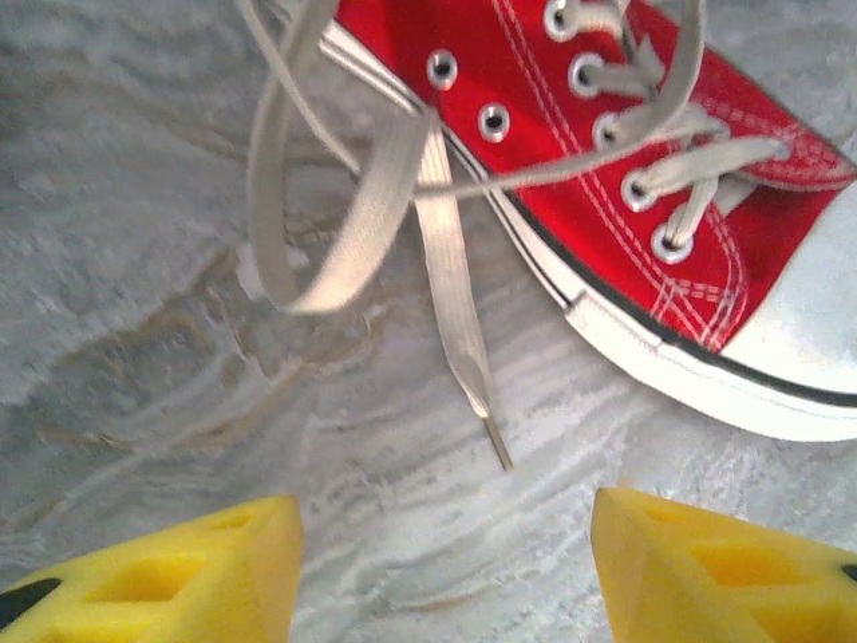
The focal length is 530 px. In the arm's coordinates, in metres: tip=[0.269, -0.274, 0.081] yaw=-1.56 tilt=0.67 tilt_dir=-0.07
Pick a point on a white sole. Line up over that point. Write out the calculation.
White sole: pixel (742, 402)
Going straight down, the gripper lands at: (427, 489)
Error right in the picture ≈ 0.080 m
Error up in the picture ≈ 0.023 m
Picture right, in the arm's axes = (cos(yaw), sin(yaw)) = (cos(-1.56), sin(-1.56)) = (0.011, -1.000)
Picture up, in the arm's axes = (-sin(yaw), cos(yaw)) = (1.000, 0.011)
Move = error right × picture right + error up × picture up = 0.080 × (0.011, -1.000) + 0.023 × (1.000, 0.011) = (0.024, -0.080) m
New position = tip + move = (0.269, -0.274) + (0.024, -0.080) = (0.293, -0.354) m
Distance to move = √(0.024² + (-0.080)²) = 0.084 m
Lined up before the move (within 0.02 m)? 0.084 ≥ 0.02, so no
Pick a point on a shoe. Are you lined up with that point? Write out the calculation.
Shoe: pixel (664, 197)
Going straight down, the gripper lands at: (427, 489)
Error right in the picture ≈ 0.057 m
Error up in the picture ≈ 0.072 m
Picture right, in the arm's axes = (cos(yaw), sin(yaw)) = (cos(-1.56), sin(-1.56)) = (0.011, -1.000)
Picture up, in the arm's axes = (-sin(yaw), cos(yaw)) = (1.000, 0.011)
Move = error right × picture right + error up × picture up = 0.057 × (0.011, -1.000) + 0.072 × (1.000, 0.011) = (0.073, -0.056) m
New position = tip + move = (0.269, -0.274) + (0.073, -0.056) = (0.342, -0.330) m
Distance to move = √(0.073² + (-0.056)²) = 0.092 m
Lined up (within 0.02 m)? 0.092 ≥ 0.02, so no
